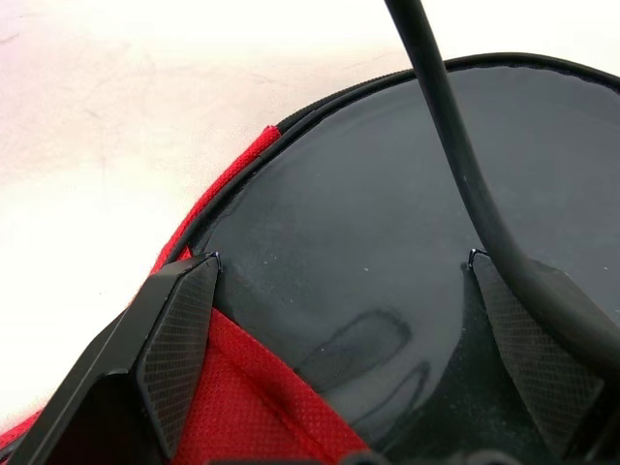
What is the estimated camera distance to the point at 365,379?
0.296 ft

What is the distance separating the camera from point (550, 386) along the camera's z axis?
0.067m

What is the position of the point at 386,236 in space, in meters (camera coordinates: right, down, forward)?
(0.023, 0.001, 0.109)

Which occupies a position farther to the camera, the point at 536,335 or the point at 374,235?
the point at 374,235

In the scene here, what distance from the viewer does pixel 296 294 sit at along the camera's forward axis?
0.102 metres

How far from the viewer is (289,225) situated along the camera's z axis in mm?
111

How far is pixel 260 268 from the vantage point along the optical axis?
10.6 centimetres

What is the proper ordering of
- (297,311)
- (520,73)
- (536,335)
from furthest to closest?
(520,73)
(297,311)
(536,335)

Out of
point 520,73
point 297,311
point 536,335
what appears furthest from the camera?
point 520,73

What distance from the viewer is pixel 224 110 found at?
15.8cm

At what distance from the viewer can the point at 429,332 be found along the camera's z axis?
9.5cm

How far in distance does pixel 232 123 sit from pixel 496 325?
12.0 centimetres

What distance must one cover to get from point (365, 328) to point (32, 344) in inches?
3.53

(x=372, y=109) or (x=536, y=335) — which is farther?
(x=372, y=109)

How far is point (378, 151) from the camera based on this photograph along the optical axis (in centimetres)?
12.0

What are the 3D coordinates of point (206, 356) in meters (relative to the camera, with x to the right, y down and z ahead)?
(-0.023, 0.029, 0.089)

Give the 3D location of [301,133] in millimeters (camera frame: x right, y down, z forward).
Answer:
(-1, -33, 124)

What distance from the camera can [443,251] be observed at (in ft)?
0.344

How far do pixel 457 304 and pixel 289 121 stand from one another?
3.00 inches

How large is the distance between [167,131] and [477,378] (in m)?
0.136

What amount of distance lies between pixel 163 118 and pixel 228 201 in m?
0.066
